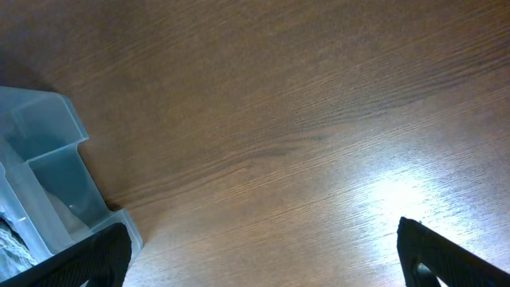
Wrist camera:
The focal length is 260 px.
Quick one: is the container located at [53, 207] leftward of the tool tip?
Yes

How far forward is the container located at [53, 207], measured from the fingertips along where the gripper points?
~0.121 meters

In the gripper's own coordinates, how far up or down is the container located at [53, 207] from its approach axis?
Down 0.085 meters

